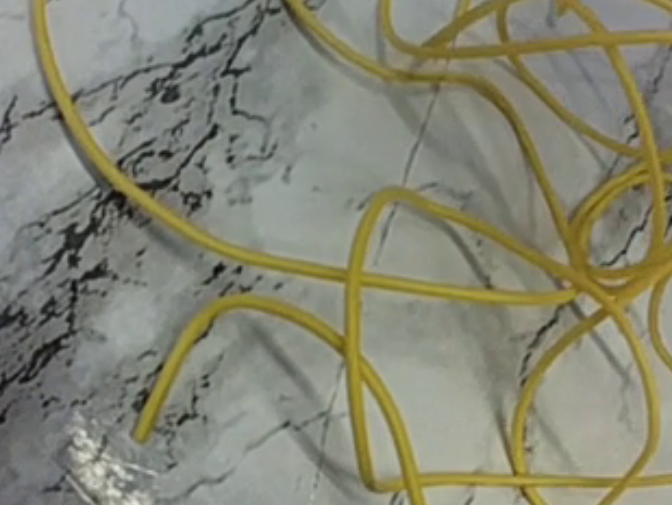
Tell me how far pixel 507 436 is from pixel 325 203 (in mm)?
51

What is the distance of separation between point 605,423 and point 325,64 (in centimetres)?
8.4

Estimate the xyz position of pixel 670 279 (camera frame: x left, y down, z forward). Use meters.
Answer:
(-0.072, 0.006, 0.147)

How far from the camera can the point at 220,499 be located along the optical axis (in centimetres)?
10.0

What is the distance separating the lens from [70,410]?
0.093 metres

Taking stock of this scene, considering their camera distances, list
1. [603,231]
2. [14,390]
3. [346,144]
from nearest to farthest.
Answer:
[14,390]
[346,144]
[603,231]

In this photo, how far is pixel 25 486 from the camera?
0.089 meters

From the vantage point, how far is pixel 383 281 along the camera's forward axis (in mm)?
114

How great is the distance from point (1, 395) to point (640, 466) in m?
0.113

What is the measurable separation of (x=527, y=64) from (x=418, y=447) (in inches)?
3.05

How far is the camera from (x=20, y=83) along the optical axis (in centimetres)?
9.7

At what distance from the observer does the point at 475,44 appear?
13.4cm

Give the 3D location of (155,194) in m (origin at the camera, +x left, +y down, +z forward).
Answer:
(0.026, -0.008, 0.104)

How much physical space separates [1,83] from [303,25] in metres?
0.050

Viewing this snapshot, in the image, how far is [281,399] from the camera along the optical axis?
106 millimetres

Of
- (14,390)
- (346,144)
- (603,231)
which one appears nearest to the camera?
(14,390)

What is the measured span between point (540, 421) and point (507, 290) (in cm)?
2.4

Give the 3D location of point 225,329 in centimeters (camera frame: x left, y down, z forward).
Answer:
(1.6, 1.1, 10.4)

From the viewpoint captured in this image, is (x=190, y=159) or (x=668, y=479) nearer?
(x=190, y=159)

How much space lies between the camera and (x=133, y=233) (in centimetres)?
10.1

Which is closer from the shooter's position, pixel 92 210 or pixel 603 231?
pixel 92 210

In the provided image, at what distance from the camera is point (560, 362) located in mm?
130

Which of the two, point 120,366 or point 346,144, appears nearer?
point 120,366
